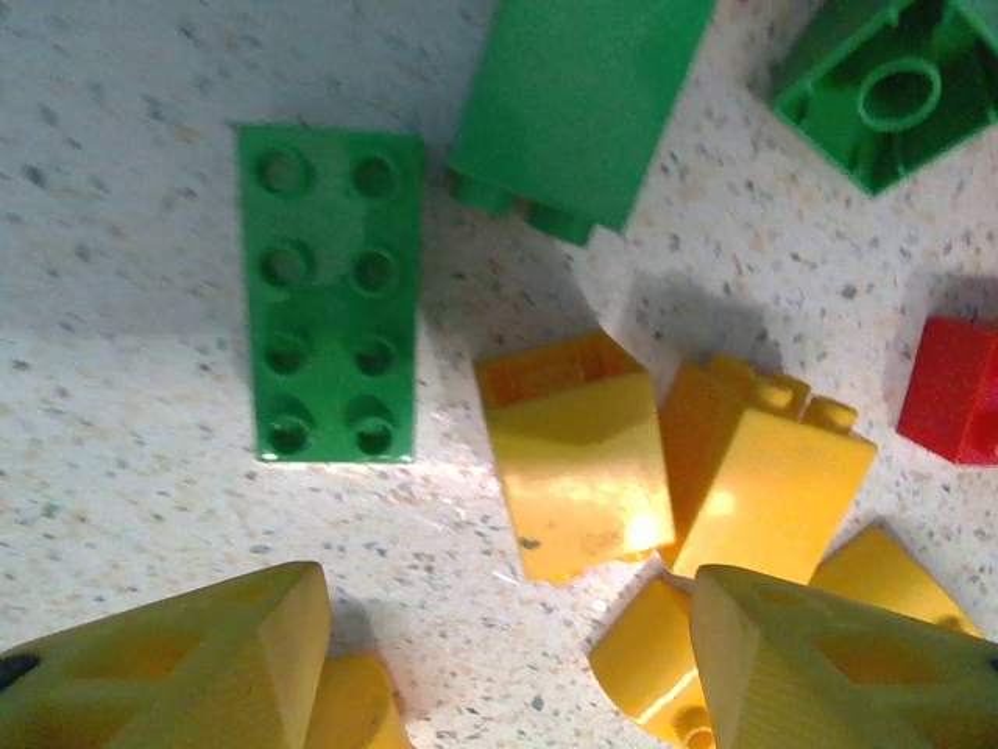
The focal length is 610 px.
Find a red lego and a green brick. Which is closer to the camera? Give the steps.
Red lego: pixel (951, 404), depth ≈ 14.1 cm
Green brick: pixel (331, 195), depth ≈ 10.7 cm
Compare the depths: 10.7 < 14.1
Closer: green brick
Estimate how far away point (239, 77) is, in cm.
11.6
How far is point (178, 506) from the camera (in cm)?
14.2
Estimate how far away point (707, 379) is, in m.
0.131
